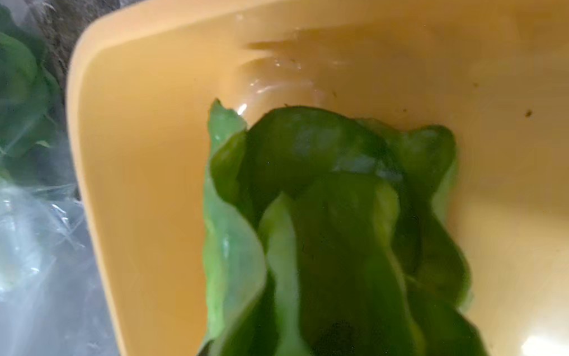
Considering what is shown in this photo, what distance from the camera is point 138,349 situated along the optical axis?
0.163 m

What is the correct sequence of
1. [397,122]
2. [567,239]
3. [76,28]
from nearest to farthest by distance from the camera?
[567,239] < [397,122] < [76,28]

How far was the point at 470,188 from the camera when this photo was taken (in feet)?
0.383

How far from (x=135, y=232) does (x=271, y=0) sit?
0.377 feet

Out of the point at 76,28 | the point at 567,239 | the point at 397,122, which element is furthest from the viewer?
the point at 76,28

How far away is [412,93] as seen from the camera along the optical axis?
120mm

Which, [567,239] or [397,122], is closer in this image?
[567,239]

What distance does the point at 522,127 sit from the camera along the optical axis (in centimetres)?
10.0

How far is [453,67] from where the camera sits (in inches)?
4.26

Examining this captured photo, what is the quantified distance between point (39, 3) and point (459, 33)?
35.0cm

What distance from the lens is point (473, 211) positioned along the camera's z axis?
0.118 m

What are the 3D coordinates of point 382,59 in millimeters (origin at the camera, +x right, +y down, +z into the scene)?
(34, -38, 122)

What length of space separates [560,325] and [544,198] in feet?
0.129

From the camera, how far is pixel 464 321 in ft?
0.245

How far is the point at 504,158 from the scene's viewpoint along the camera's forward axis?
0.106 metres

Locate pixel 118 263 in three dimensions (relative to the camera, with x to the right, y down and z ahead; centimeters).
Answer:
(-6.2, 2.9, 15.3)

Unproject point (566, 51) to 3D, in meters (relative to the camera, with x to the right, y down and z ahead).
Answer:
(0.072, -0.030, 0.087)

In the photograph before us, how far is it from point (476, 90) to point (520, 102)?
1.2 cm

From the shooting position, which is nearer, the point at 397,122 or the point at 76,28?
the point at 397,122

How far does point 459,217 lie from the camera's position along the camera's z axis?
122mm

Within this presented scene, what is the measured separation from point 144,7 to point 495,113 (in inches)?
3.92

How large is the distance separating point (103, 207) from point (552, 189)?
150 millimetres
